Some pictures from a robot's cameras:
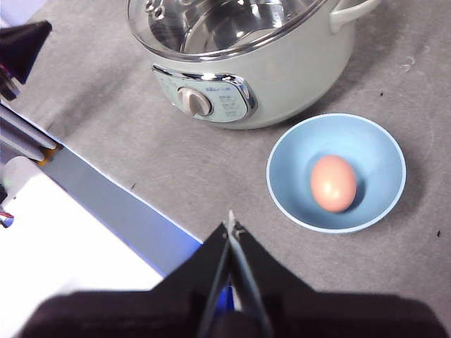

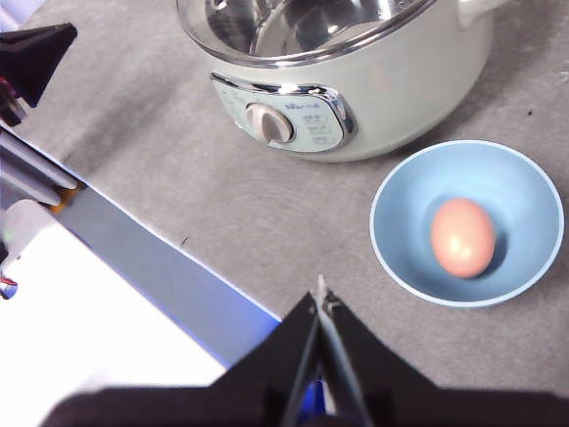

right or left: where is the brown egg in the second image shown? right
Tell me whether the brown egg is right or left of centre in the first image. right
